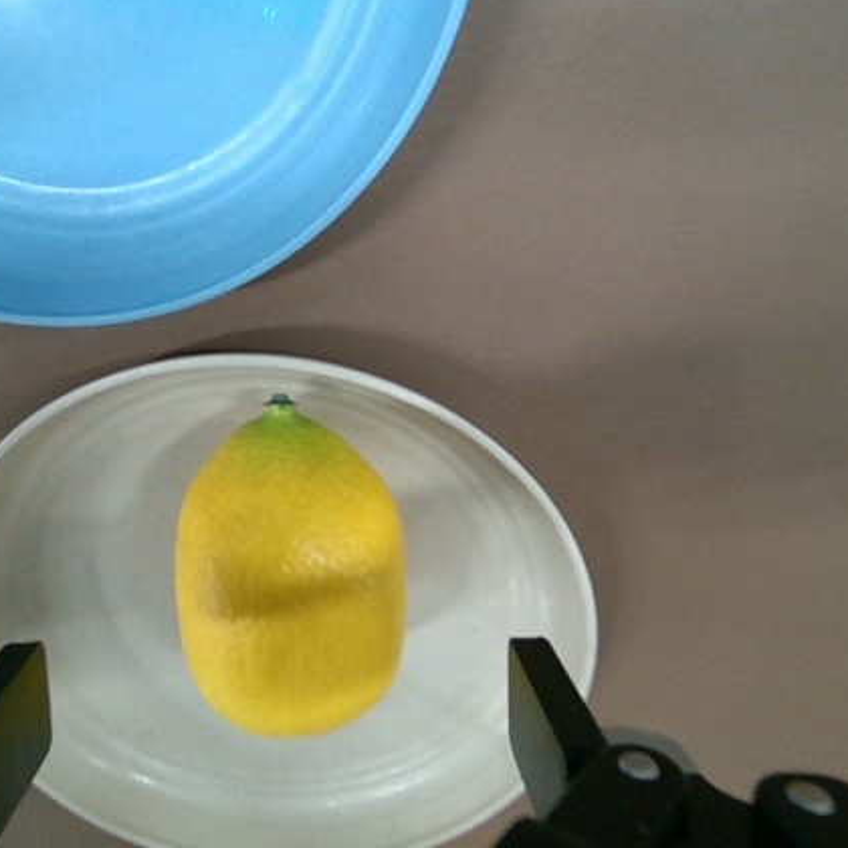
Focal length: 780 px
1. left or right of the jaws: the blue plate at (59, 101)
left
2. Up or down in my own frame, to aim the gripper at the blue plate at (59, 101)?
up
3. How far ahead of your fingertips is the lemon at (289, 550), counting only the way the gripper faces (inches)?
0.7 inches
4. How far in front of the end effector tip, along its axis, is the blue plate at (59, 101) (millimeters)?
34 millimeters
